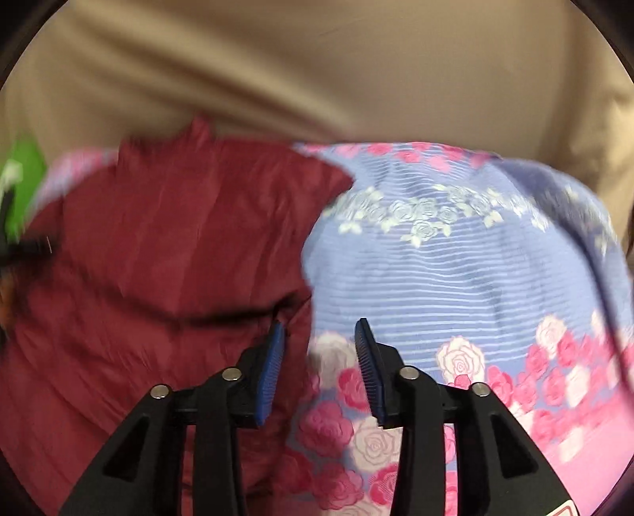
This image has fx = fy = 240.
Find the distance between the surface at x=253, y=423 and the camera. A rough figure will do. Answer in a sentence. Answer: The estimated depth of the surface at x=253, y=423 from the camera is 63 mm.
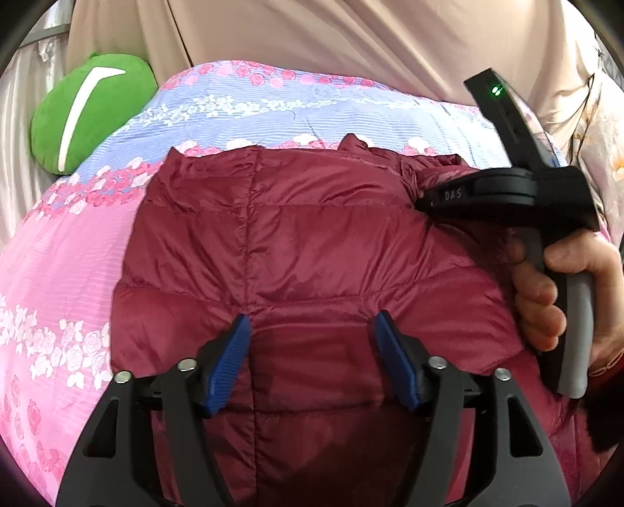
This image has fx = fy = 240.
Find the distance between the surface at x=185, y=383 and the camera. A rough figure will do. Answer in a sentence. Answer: The estimated depth of the surface at x=185, y=383 from the camera is 61 mm.
